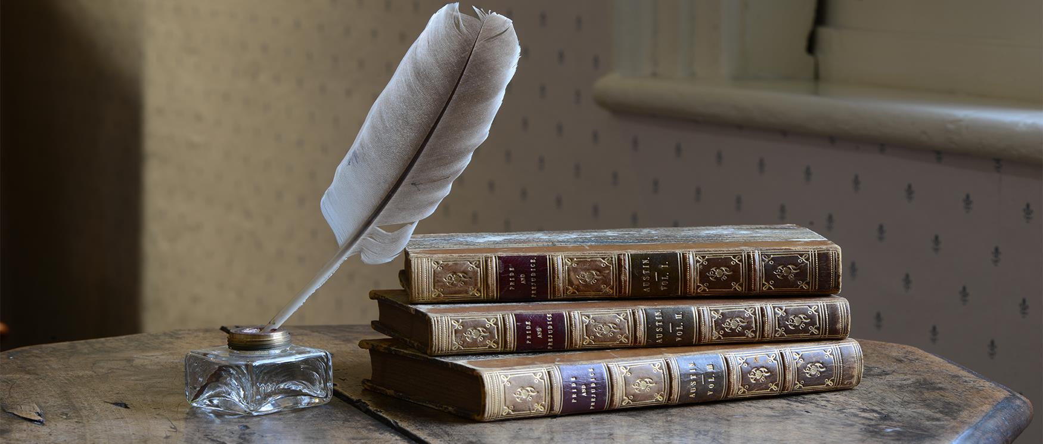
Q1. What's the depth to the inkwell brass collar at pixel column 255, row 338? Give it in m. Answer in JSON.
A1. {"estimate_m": 0.646}

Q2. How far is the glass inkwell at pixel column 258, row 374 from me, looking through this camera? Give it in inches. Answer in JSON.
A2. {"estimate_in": 25.4}

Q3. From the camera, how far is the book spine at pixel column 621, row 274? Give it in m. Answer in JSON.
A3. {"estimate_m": 0.665}

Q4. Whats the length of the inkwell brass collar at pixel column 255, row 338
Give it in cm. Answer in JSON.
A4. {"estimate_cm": 2.6}

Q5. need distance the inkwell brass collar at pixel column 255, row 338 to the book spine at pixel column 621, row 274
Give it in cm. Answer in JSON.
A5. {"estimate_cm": 14.5}

